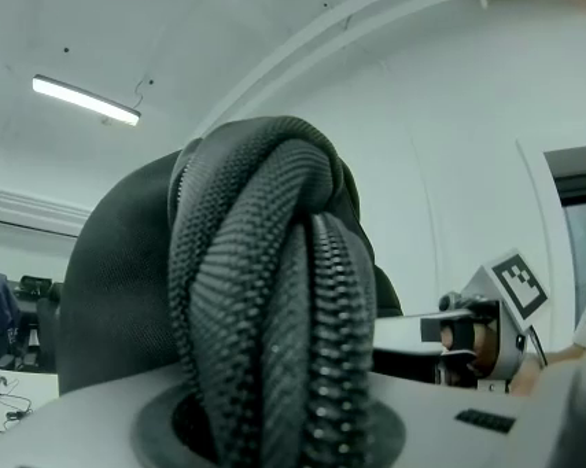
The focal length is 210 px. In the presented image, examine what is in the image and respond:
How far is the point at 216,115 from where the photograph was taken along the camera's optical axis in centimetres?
165.9

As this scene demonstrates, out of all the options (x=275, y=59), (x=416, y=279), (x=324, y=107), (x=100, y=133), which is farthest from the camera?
(x=100, y=133)

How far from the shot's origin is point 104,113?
50.66 inches

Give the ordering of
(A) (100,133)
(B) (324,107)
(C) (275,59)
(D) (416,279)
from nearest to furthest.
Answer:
(D) (416,279) < (C) (275,59) < (B) (324,107) < (A) (100,133)

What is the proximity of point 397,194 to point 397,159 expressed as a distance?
196mm

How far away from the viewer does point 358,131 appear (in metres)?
1.240

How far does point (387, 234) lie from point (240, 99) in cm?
152.8

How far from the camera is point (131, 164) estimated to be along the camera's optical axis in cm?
231.3

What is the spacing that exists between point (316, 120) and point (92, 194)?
2817 millimetres

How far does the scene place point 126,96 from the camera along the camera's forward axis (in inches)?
64.41

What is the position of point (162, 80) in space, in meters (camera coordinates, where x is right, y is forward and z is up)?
(-1.263, 1.628, 1.644)

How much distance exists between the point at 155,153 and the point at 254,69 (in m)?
1.963

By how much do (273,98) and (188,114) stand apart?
1059 millimetres

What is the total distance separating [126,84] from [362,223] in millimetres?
2618

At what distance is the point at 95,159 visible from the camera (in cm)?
192.7

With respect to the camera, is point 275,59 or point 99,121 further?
point 99,121

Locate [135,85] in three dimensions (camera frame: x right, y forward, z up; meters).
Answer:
(-1.580, 1.566, 1.643)

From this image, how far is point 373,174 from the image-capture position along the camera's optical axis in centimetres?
112.9

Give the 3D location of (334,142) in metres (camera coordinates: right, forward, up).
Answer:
(0.281, 1.336, 0.606)

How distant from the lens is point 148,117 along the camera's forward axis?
195.7 centimetres

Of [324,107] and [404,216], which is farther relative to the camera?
[324,107]

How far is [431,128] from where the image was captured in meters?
0.968

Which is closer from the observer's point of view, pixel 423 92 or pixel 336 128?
pixel 423 92
